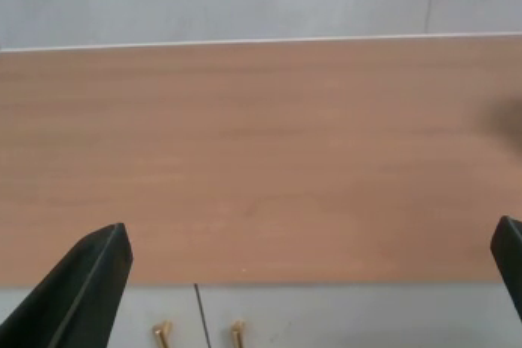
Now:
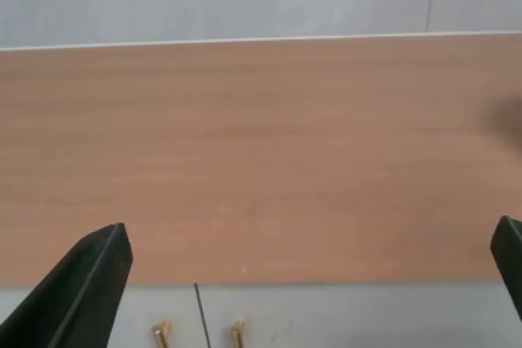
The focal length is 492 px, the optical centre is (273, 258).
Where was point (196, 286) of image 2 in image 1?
[196, 287]
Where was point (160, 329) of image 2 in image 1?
[160, 329]
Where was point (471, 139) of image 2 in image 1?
[470, 140]
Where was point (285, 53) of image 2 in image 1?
[285, 54]
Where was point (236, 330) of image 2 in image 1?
[235, 330]
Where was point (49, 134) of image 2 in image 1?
[49, 135]
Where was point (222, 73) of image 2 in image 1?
[222, 74]
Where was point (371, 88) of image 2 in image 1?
[371, 89]
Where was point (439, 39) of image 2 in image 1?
[439, 41]
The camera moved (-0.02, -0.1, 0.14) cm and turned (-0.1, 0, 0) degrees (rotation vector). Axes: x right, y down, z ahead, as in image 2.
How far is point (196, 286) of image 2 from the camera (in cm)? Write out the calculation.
In image 1: (196, 287)
Lens distortion: small
With the camera's turn undone = (196, 287) rotated by (0.1, 0, 0) degrees = (196, 286)
Parallax in x = 196 - 196 = 0 px, too small to triangulate
Estimated depth ~ 47.5 cm
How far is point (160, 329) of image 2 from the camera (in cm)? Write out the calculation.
In image 1: (160, 329)
Lens distortion: small
With the camera's turn undone = (160, 329) rotated by (0.1, 0, 0) degrees = (160, 328)
Parallax in y = 328 - 329 = -1 px, too small to triangulate
Estimated depth ~ 50.9 cm
